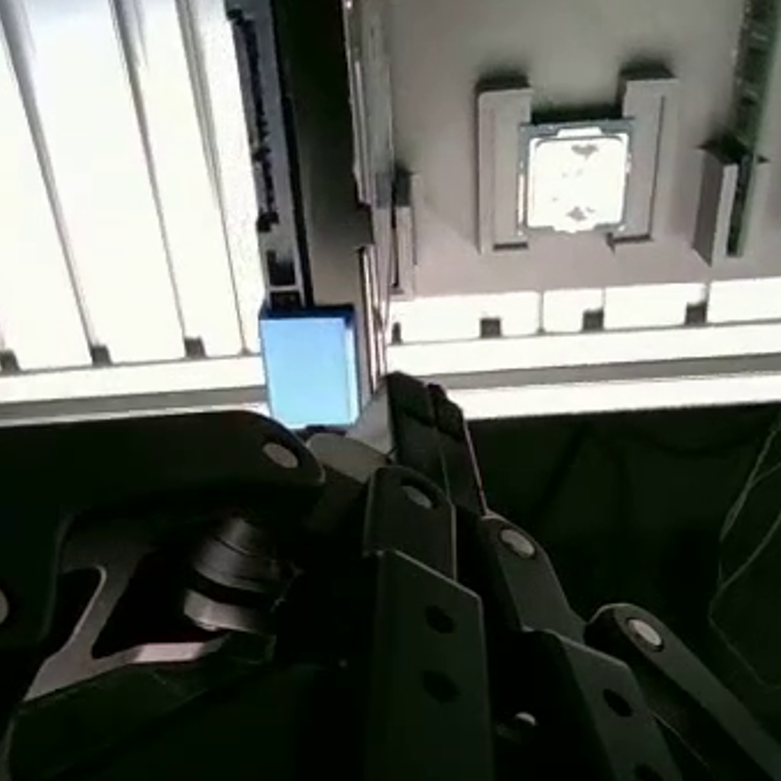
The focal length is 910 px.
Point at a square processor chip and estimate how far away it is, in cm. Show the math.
Position in the image: (572, 180)
Endpoints: (575, 123), (575, 231)
Size in pixels = 231 - 123 = 108 px
True size ≈ 3.5 cm
Depth = focal length * true size / size in pixels = 910 * 3.5 / 108 = 29.5 cm
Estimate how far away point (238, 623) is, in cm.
11.2
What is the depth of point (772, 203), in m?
0.32
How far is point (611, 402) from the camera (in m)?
0.38
